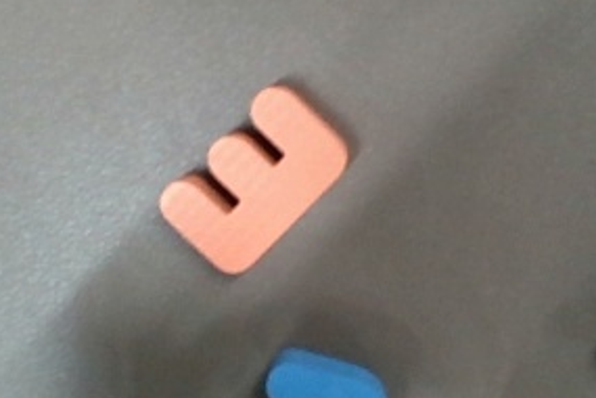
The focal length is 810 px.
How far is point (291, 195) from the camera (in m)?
0.144
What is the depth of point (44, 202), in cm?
15.2
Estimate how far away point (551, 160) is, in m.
0.150
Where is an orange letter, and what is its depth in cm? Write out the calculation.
Pixel: (274, 189)
Edges: (191, 244), (318, 116)
Span in pixels = √((318 - 191)² + (244 - 116)²) = 180 px
Real span ≈ 3.2 cm
Depth = focal length · real span / span in pixels = 810 · 3.2 / 180 = 14.4 cm
